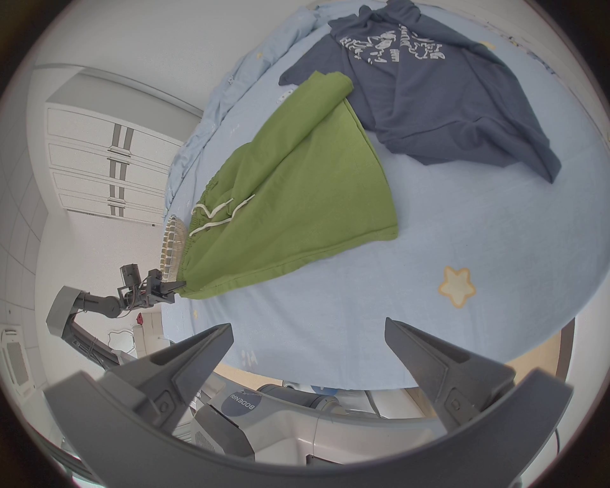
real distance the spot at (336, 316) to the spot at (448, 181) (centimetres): 19
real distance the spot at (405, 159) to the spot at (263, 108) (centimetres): 41
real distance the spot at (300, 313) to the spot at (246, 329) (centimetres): 14
